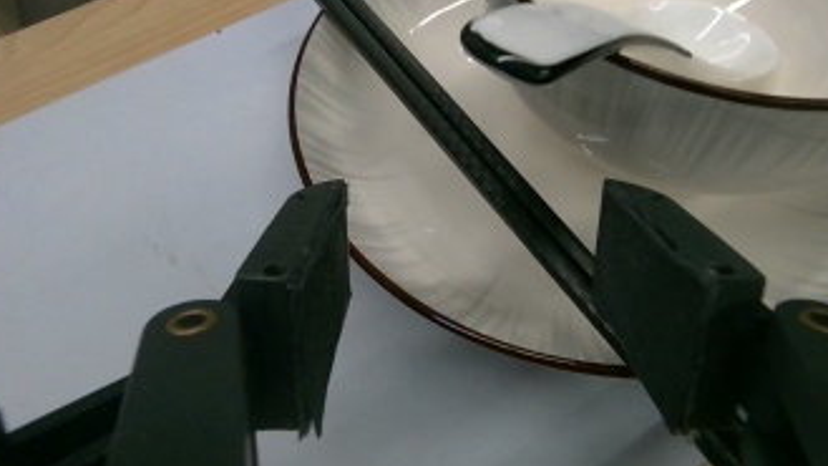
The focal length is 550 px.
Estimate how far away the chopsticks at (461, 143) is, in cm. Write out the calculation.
Real size ≈ 1.1 cm
Endpoints: (449, 155), (479, 129)
Size in pixels = √((479 − 449)² + (155 − 129)²) = 40 px
Depth = focal length × real size / size in pixels = 550 × 1.1 / 40 = 15.1 cm
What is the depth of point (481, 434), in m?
0.13
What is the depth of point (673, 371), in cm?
7.3
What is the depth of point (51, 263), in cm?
17.4
